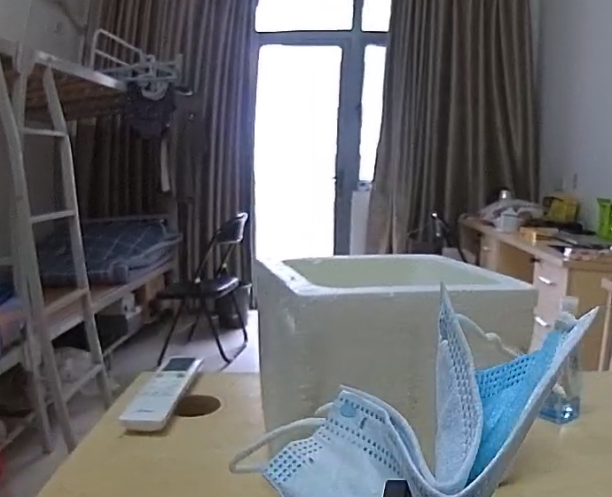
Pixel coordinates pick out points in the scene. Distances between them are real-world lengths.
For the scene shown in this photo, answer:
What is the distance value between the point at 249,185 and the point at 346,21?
139.4 cm

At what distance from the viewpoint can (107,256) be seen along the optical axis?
3.110m

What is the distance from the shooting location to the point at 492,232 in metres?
2.704

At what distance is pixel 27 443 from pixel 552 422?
2110 millimetres

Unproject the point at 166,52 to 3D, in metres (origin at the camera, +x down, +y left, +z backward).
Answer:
(-1.438, 1.062, -3.741)

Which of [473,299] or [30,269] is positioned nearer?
[473,299]

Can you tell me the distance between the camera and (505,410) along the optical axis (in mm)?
108

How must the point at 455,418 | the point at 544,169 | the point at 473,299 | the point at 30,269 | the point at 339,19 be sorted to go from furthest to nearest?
the point at 339,19
the point at 544,169
the point at 30,269
the point at 473,299
the point at 455,418

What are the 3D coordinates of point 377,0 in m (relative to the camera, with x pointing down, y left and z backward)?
(-1.870, -0.432, -3.780)

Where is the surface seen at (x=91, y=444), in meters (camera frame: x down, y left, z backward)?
(0.172, 0.213, -0.472)

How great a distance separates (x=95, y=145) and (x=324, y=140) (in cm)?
171.2

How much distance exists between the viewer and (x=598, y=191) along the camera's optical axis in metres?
2.582

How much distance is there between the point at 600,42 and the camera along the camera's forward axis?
2545mm

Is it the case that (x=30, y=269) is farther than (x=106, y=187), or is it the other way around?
(x=106, y=187)

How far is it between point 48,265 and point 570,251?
2.684 metres

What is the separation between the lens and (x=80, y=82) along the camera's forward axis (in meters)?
2.402

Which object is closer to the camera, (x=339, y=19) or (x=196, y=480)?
(x=196, y=480)

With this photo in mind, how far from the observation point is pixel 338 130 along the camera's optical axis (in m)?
3.908

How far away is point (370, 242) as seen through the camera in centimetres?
384.7

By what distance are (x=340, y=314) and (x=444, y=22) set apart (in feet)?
12.326

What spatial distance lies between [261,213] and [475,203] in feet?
5.032

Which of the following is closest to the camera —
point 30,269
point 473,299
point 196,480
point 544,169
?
point 473,299

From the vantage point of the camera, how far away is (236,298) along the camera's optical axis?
3377 millimetres
